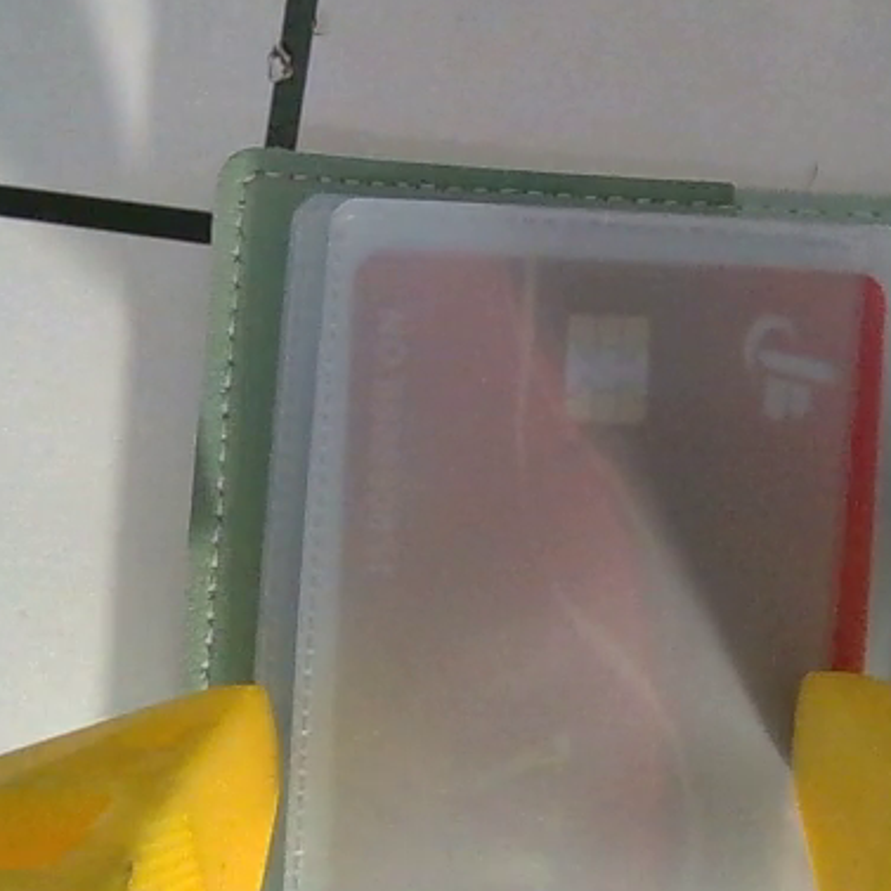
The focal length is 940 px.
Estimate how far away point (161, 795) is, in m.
0.069
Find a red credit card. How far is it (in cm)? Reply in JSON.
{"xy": [596, 447], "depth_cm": 9.6}
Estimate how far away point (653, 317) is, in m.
0.095
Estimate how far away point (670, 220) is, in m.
0.097
